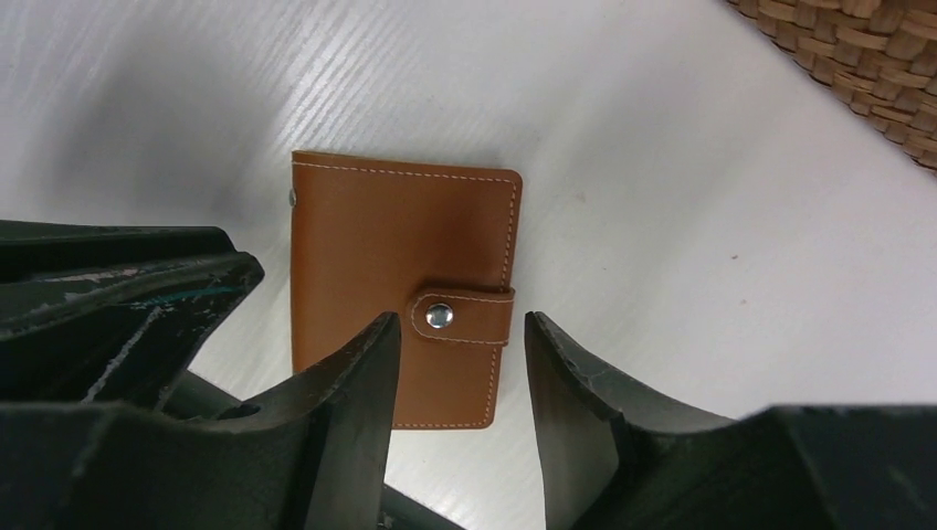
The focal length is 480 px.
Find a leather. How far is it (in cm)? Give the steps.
Location: (404, 226)
Opposite edges: (291, 285), (512, 301)
Apparent span = √((512 − 291)² + (301 − 285)²) = 222 px
Actual span ≈ 7.9 cm
Depth = focal length × actual span ÷ apparent span = 480 × 7.9 ÷ 222 = 17.1 cm
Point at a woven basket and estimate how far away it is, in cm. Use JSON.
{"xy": [860, 41], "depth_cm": 13.6}
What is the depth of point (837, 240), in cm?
19.2
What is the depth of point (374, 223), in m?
0.165
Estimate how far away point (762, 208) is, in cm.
18.6
